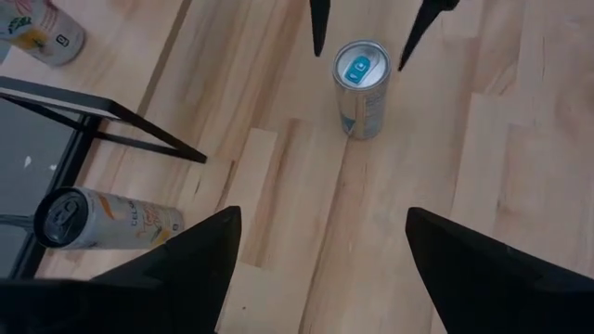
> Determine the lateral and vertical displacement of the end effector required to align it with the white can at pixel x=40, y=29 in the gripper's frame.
25.3 centimetres left; 8.4 centimetres up
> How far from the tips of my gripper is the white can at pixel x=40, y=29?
About 33.9 centimetres
